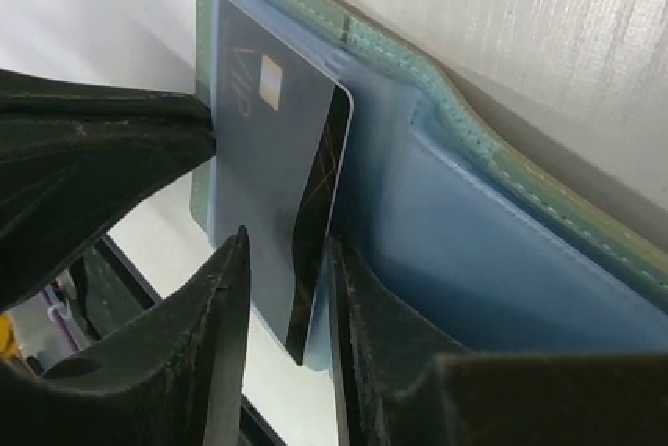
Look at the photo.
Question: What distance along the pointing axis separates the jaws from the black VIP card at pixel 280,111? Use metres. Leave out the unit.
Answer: 0.023

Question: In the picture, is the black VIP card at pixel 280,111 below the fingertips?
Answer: no

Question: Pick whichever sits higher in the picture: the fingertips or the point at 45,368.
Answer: the fingertips

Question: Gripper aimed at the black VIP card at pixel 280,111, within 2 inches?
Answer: yes

